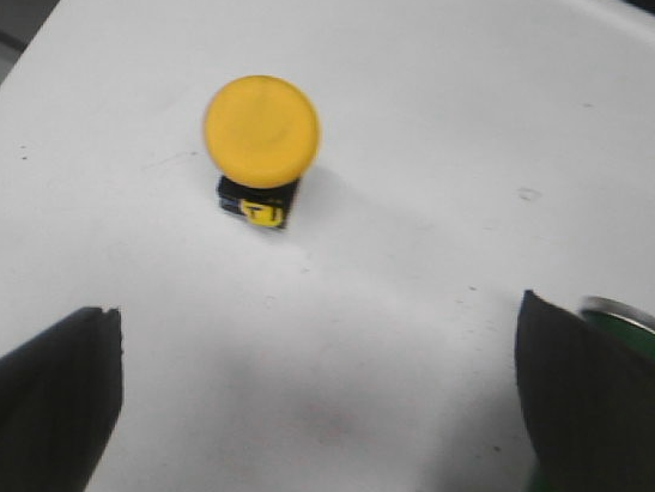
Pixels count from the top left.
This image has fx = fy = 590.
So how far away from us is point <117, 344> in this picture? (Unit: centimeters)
10.1 cm
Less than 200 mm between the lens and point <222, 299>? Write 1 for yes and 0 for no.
0
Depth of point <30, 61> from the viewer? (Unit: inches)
10.2 in
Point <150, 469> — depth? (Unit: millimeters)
231 mm
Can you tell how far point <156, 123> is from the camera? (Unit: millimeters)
257 mm
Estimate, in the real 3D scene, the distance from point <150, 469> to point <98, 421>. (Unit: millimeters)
154 mm
